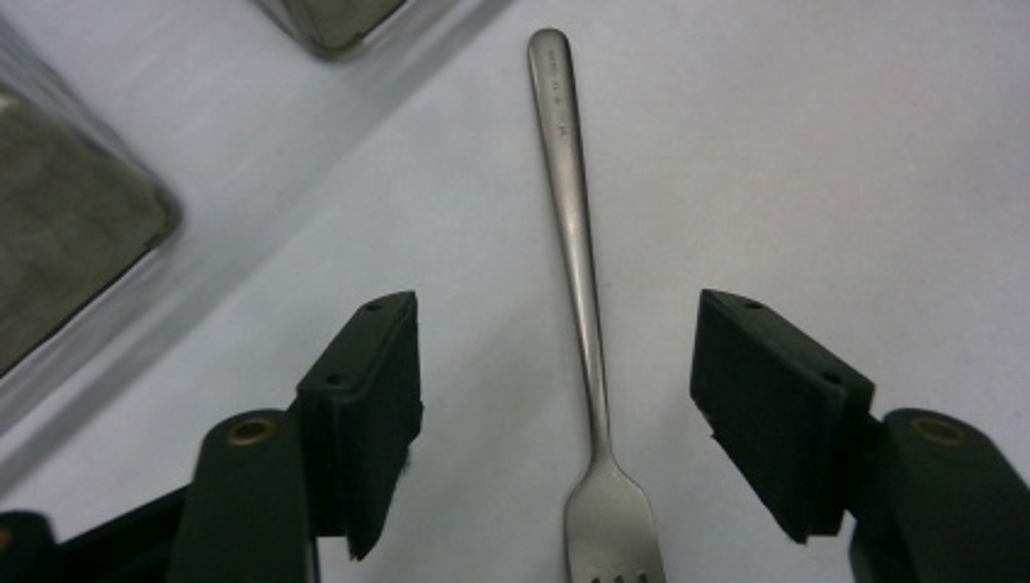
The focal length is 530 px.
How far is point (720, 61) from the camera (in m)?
0.165
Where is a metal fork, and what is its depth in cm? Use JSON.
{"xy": [613, 552], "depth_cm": 13.3}
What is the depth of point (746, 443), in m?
0.086
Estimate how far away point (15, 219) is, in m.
0.108
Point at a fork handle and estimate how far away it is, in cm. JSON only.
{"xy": [547, 42], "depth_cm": 16.3}
